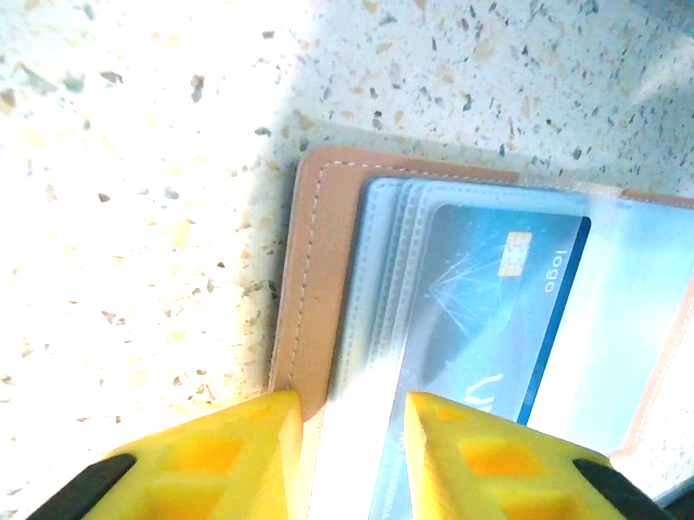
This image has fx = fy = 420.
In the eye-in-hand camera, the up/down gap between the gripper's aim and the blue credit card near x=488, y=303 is 18 mm up.
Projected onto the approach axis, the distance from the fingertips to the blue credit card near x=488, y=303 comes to 17 mm.
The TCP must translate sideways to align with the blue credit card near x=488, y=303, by 32 mm right.
